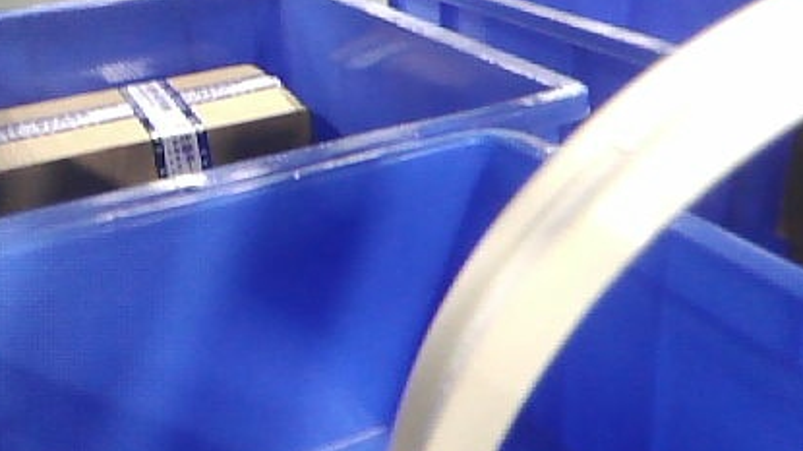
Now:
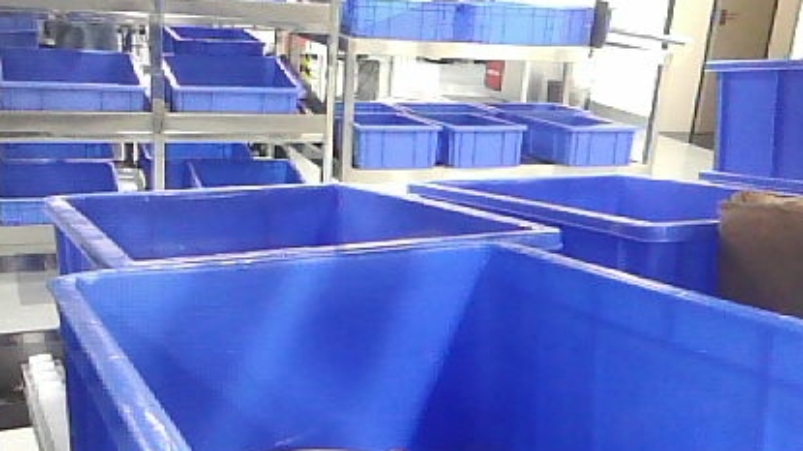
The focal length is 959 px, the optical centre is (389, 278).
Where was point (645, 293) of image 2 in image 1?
[753, 278]
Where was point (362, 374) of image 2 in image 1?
[318, 336]
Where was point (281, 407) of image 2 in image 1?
[206, 401]
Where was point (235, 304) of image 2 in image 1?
[115, 282]
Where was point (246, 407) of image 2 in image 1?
[155, 411]
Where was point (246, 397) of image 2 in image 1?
[153, 399]
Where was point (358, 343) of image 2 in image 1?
[309, 298]
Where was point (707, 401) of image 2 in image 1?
out of view
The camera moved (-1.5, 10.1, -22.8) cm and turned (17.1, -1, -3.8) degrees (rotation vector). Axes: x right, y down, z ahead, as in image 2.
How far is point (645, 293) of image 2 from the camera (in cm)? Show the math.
In image 1: (753, 278)
Lens distortion: small
Corrected for the turn = (753, 278) rotated by (-17.1, 1, 3.8) degrees = (781, 601)
Shift in y = 601 - 293 = 308 px
Pixels from centre = 601 - 278 = 323 px
Depth = (focal length * move down - pixels from centre * move ahead) / shift = (959 * 10.1 - 323 * (-22.8)) / 308 = (9685.9 - (-7364.4)) / 308 = 17050.3 / 308 = 55.4 cm
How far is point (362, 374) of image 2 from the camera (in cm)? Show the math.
In image 1: (318, 336)
Lens distortion: small
Corrected for the turn = (318, 336) rotated by (-17.1, 1, 3.8) degrees = (317, 632)
Shift in y = 632 - 374 = 258 px
Pixels from centre = 632 - 278 = 354 px
Depth = (focal length * move down - pixels from centre * move ahead) / shift = (959 * 10.1 - 354 * (-22.8)) / 258 = (9685.9 - (-8071.2)) / 258 = 17757.1 / 258 = 68.8 cm
